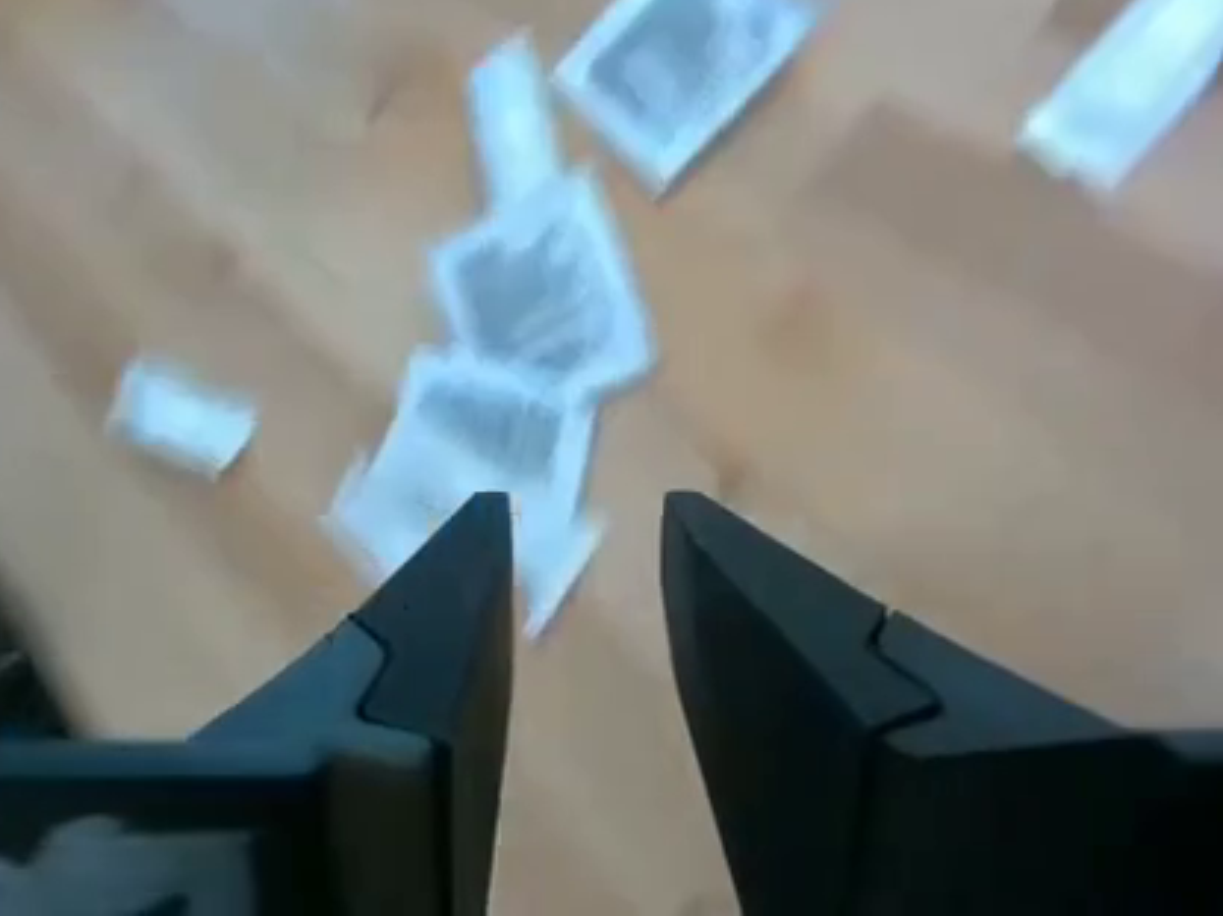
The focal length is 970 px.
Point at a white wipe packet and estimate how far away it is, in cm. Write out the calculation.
Position in the image: (1127, 89)
Edge pixels: (1127, 10), (1207, 84)
Span in pixels = sqrt((1207 - 1127)^2 + (84 - 10)^2) = 109 px
Real span: about 2.2 cm
Distance = focal length * real span / span in pixels = 970 * 2.2 / 109 = 19.6 cm
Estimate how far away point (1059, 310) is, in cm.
19.3
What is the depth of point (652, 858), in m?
0.21
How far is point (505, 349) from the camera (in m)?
0.24
